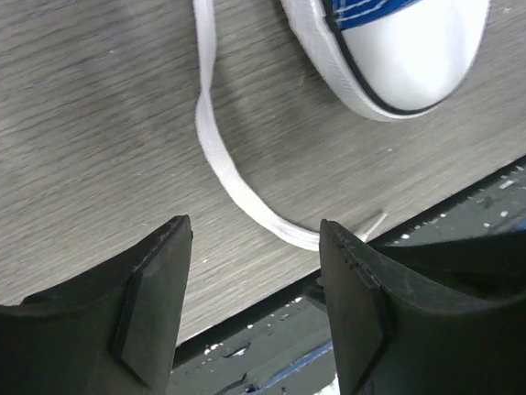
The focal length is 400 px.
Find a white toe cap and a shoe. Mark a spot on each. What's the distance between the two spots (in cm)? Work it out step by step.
White toe cap: at (412, 49), depth ≈ 14.1 cm
Shoe: at (388, 12), depth ≈ 12.8 cm
Offset across the image ≈ 1.5 cm
Depth offset = 14.1 - 12.8 = 1.3 cm
Straight-line distance = √(offset across the image² + depth offset²) = √(1.5² + 1.3²) = 2.0 cm
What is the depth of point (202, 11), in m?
0.14
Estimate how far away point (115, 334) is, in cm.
7.2
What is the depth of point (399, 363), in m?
0.06
